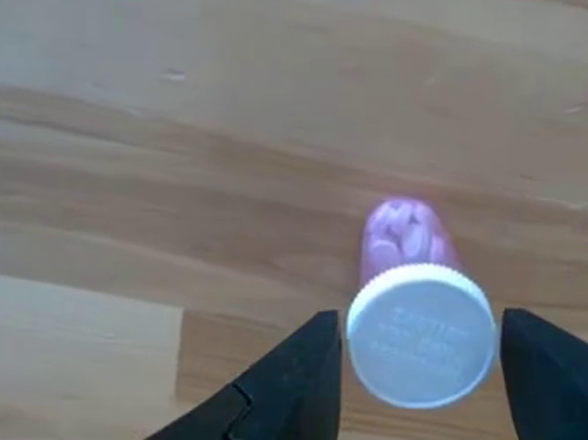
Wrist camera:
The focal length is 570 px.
Find the gripper-frame vertical offset from the pointing axis to the pink bottle at column 416, row 319. Give it in mm. Just the number. Positive means up. 9
For the pink bottle at column 416, row 319, what's the left/right correction for the gripper in mm? Just the number. Count left as positive. 4
